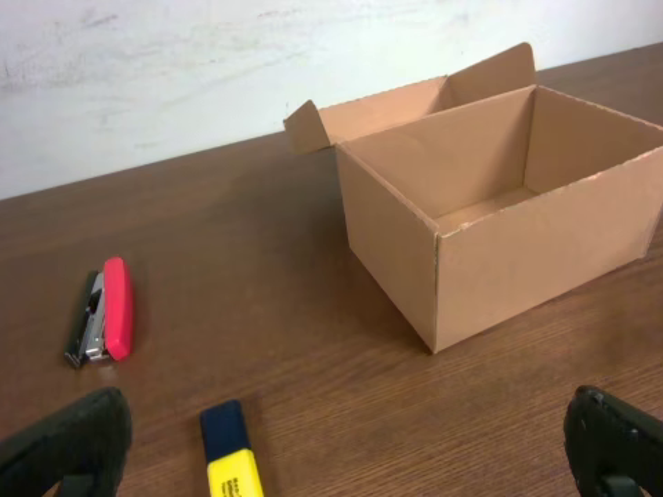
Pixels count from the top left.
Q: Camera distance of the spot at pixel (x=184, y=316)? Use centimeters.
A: 35.8 cm.
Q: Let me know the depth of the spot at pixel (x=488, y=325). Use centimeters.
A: 30.1 cm.
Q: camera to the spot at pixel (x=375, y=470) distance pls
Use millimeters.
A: 242 mm.
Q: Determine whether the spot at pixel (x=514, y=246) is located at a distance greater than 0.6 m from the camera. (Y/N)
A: N.
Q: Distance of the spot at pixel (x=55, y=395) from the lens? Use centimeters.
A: 31.4 cm.
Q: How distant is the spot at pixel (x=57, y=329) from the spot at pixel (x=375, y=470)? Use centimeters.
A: 27.8 cm.
